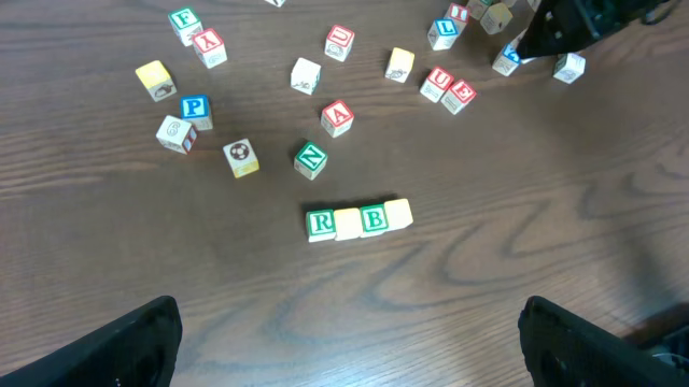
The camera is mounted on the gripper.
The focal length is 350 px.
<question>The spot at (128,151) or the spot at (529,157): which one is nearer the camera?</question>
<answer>spot at (128,151)</answer>
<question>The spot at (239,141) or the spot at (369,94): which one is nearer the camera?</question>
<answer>spot at (239,141)</answer>
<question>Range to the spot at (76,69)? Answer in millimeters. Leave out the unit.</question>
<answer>431</answer>
